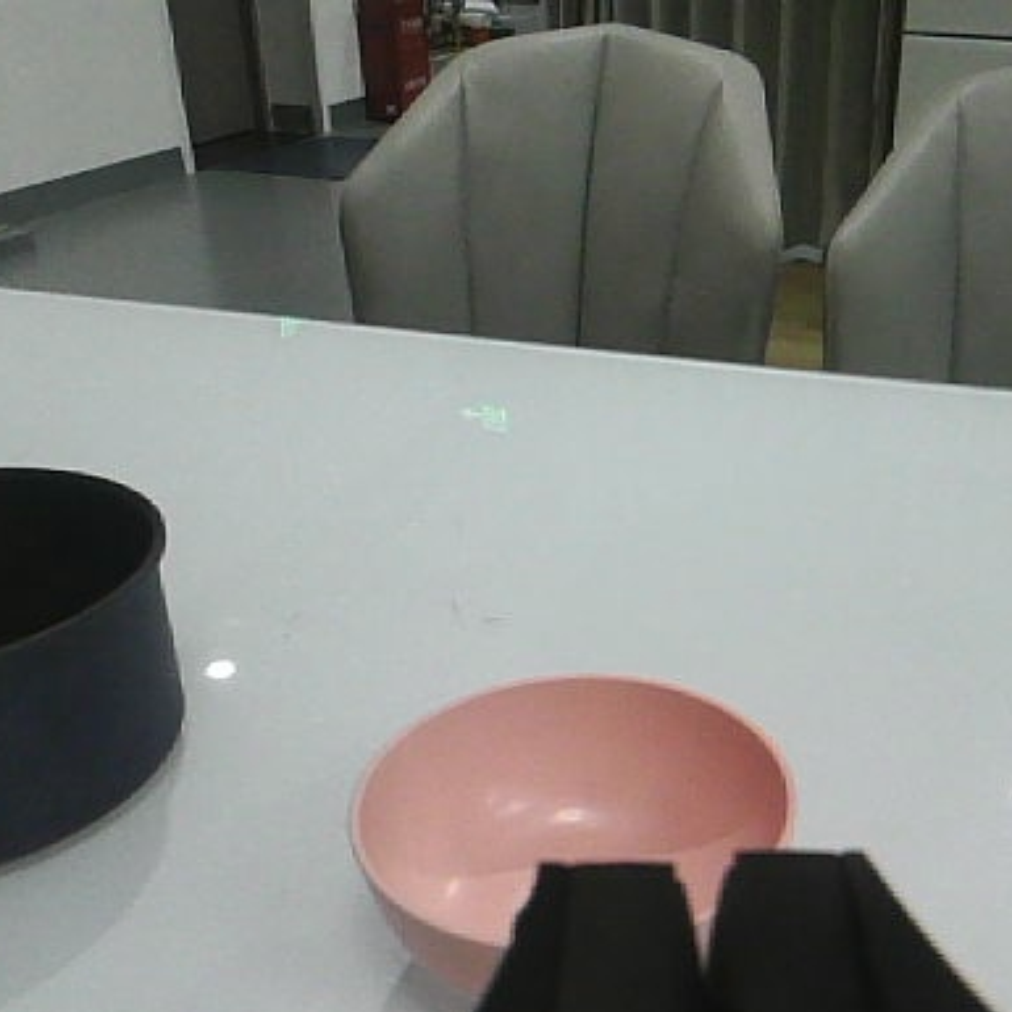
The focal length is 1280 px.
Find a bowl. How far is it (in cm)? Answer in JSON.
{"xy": [584, 768], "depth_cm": 44.9}
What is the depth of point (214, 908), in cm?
43.2
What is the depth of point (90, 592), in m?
0.56
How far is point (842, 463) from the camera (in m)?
0.76
